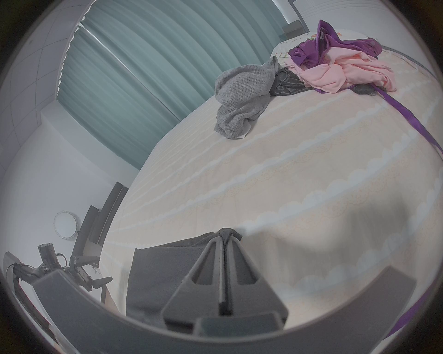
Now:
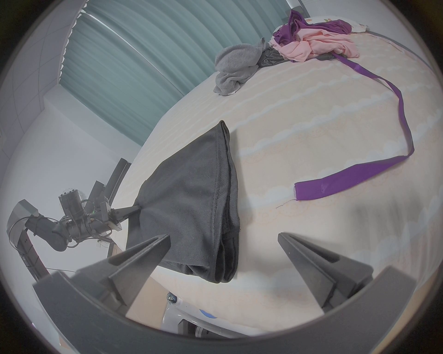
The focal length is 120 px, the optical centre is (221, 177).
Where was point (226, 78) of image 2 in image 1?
[233, 116]
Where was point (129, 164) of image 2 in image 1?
[125, 189]
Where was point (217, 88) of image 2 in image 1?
[219, 128]
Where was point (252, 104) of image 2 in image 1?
[282, 176]
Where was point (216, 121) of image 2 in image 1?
[223, 192]
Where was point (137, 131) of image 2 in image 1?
[134, 154]
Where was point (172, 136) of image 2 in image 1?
[164, 183]
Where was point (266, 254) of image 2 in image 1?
out of view
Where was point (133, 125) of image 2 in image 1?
[129, 149]
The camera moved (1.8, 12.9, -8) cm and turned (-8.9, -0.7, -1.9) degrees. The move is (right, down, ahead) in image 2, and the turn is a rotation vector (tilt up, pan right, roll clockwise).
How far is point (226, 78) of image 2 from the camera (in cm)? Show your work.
Match in image 1: (233, 116)
Lens distortion: too large to triangulate
Depth by eye ≈ 28.9 cm
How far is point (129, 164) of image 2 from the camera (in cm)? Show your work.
Match in image 1: (125, 189)
Lens distortion: too large to triangulate
Depth by eye ≈ 211.4 cm
